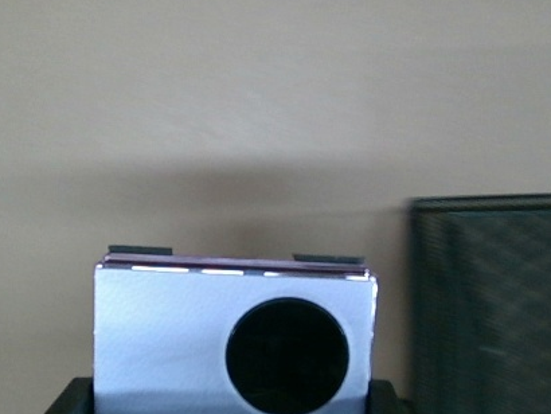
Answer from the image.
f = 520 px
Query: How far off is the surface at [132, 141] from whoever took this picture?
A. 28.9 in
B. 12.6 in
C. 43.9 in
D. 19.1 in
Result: B
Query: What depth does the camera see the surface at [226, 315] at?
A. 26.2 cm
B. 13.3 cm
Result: B
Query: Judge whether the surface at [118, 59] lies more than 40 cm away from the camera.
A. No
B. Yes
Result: A
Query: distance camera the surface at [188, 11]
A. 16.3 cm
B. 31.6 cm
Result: B
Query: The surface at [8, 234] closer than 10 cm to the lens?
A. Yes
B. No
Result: B
